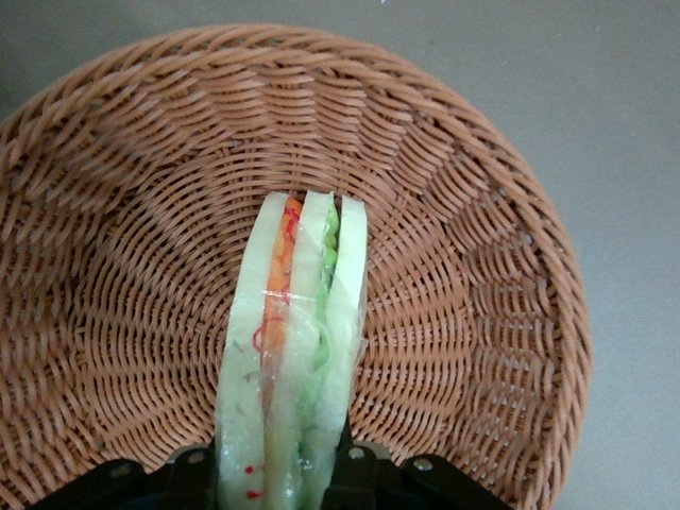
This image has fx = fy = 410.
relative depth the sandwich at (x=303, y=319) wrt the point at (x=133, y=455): -7.1 cm.
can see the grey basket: Nope.
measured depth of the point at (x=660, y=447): 25.1 cm.
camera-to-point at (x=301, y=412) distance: 13.5 cm.
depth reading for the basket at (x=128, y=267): 21.2 cm.
